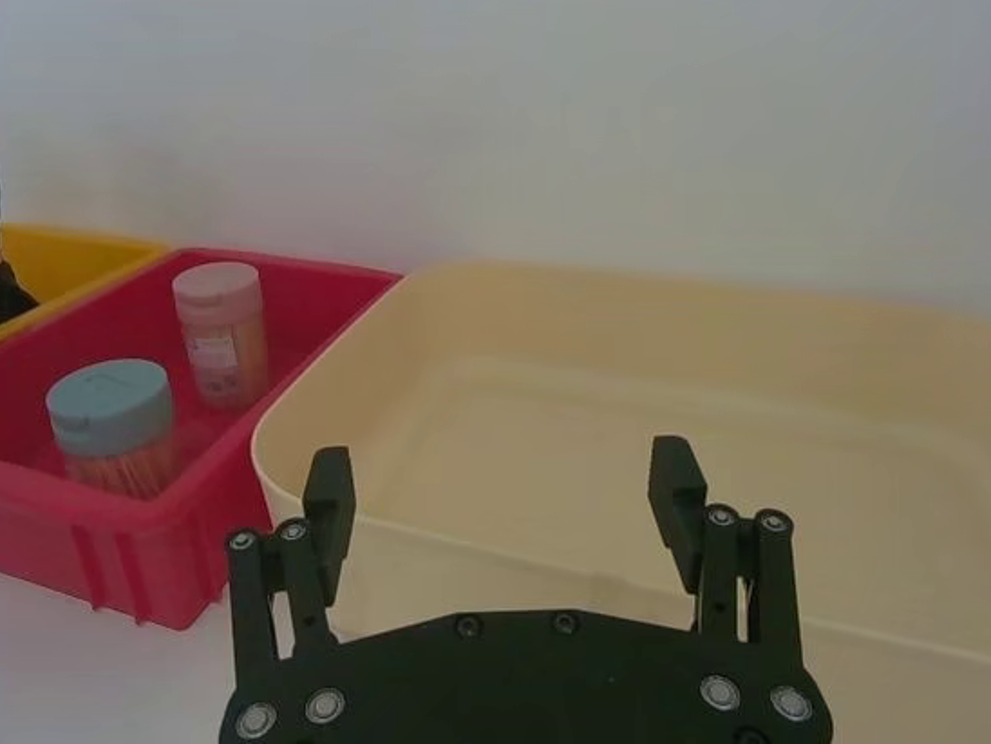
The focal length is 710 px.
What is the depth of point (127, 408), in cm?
29.6
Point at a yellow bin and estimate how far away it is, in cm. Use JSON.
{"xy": [62, 265], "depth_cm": 53.1}
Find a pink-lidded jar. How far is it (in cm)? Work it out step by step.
Location: (214, 295)
Endpoints: (213, 262), (233, 407)
Size in the image = √((233 - 213)² + (407 - 262)²) = 146 px
True size ≈ 8.9 cm
Depth = focal length · true size / size in the image = 710 · 8.9 / 146 = 43.3 cm
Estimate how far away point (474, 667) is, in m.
0.11
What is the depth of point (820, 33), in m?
0.36
